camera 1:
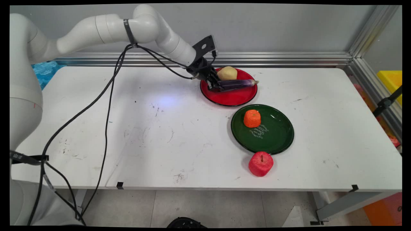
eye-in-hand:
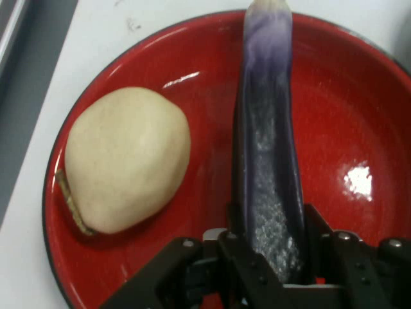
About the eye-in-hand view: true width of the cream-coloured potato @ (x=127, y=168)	0.08 m
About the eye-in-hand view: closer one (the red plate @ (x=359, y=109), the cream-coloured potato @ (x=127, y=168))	the cream-coloured potato
